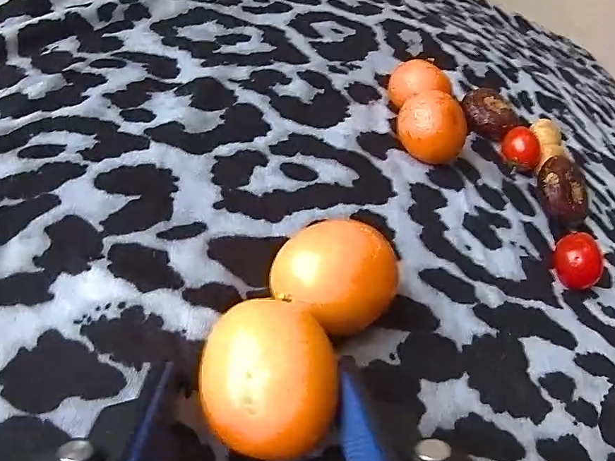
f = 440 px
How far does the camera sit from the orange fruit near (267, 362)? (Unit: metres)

0.104 m, roughly.

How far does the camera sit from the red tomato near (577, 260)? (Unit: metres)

0.172 m, roughly.

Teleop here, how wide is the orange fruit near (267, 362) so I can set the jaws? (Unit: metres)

Close to 0.036 m.

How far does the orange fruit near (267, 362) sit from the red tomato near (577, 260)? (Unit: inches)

That's roughly 6.8 in.

